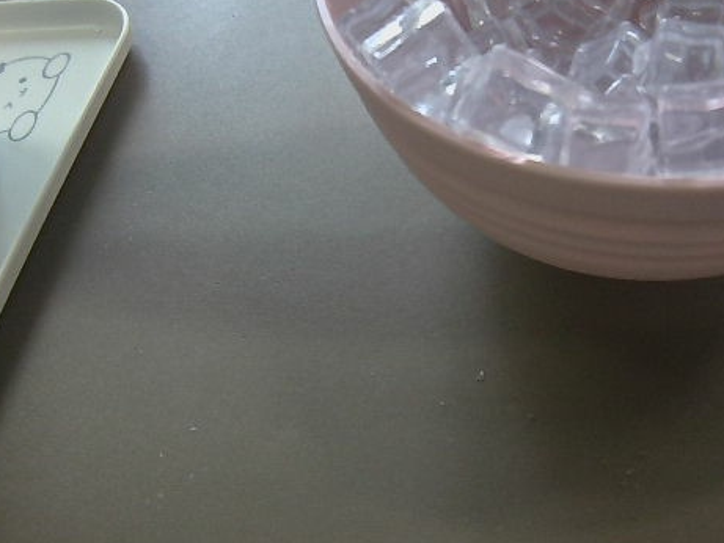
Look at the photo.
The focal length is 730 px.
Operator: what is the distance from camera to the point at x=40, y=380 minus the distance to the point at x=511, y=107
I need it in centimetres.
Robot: Roughly 10.6 cm farther from the camera.
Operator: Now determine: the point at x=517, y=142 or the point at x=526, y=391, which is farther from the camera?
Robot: I'd go with the point at x=526, y=391.
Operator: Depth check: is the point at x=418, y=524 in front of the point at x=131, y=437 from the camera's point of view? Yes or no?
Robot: Yes.
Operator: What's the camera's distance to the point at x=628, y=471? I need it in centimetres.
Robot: Somewhere near 21.0 cm.
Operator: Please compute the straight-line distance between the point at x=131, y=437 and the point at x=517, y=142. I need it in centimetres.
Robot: It comes to 16.2 cm.
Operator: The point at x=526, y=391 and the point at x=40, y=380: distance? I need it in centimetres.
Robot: About 17.0 cm, straight-line.
